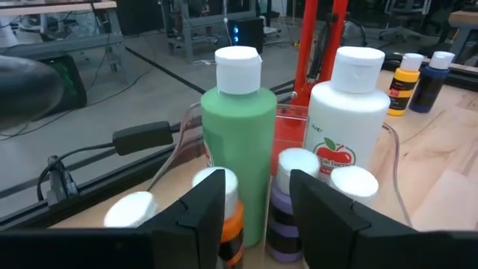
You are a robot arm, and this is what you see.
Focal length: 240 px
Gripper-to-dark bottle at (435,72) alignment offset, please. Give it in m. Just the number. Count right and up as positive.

(0.307, 0.022)

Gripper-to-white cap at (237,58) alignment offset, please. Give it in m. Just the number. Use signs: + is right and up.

(-0.012, 0.050)

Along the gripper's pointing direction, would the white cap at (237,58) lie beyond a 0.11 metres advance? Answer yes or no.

no

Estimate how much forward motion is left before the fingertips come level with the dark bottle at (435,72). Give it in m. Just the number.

0.306

